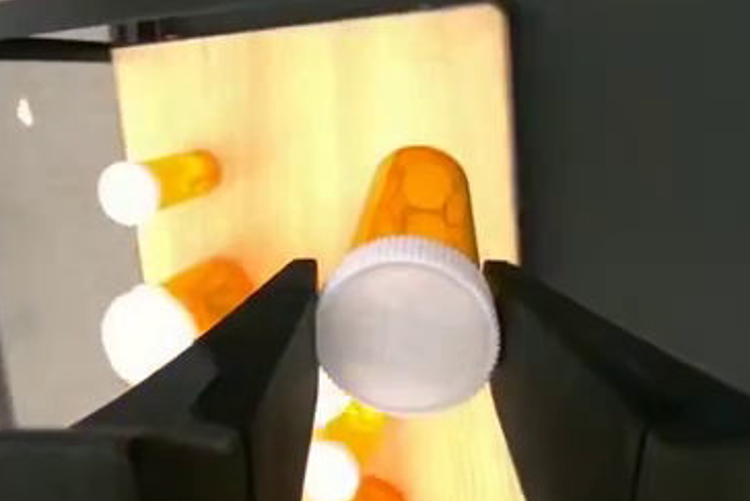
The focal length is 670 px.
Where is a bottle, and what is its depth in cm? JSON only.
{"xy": [151, 184], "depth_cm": 27.3}
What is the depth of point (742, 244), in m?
0.30
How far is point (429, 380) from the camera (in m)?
0.09
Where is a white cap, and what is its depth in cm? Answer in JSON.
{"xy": [408, 316], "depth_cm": 8.9}
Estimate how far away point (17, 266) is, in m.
1.56
